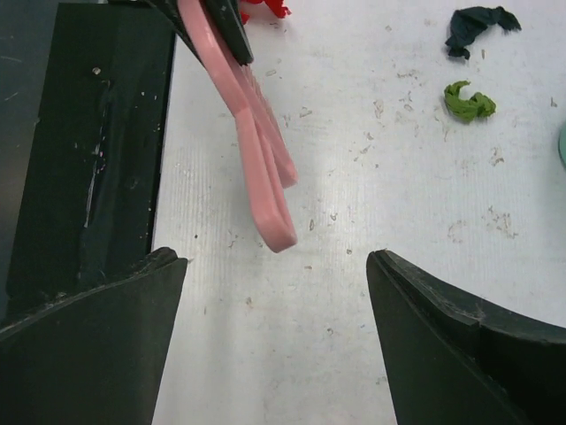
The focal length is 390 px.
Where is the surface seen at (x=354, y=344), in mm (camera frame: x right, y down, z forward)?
(67, 124, 360)

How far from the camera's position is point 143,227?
1.257ft

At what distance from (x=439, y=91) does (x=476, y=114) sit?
0.047m

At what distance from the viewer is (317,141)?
0.405 meters

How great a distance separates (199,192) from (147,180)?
0.056 m

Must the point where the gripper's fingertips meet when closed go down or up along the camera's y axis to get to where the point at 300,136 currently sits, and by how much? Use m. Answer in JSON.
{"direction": "up", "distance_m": 0.098}

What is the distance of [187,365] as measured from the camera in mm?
355

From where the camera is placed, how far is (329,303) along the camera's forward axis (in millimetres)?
369

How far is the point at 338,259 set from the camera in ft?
1.239

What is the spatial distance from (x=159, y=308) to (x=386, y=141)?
338mm

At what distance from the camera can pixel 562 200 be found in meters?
0.393

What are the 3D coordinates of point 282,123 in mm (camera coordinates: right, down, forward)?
(0, -95, 409)

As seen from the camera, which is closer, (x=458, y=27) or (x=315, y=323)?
(x=315, y=323)

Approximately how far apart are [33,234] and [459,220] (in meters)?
0.428

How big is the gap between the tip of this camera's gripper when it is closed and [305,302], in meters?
0.231

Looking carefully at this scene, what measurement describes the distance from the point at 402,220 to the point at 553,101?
0.725 ft

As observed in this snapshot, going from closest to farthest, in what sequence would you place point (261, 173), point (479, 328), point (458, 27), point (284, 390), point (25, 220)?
point (479, 328) → point (261, 173) → point (284, 390) → point (25, 220) → point (458, 27)

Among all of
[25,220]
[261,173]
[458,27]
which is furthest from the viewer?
[458,27]

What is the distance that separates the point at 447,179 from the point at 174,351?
1.049 feet

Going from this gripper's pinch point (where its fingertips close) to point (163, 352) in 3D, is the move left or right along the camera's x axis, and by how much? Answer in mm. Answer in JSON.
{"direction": "left", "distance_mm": 35}

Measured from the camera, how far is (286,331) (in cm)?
36.2

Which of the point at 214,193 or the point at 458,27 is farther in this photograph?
the point at 458,27

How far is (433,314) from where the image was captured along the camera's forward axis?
8.8 centimetres

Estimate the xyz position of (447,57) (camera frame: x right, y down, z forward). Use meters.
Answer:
(0.185, -0.174, 0.428)

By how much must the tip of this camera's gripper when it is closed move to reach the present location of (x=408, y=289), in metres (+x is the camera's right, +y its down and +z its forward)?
(0.038, 0.003, -0.045)

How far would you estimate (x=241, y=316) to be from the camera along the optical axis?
36.5 cm
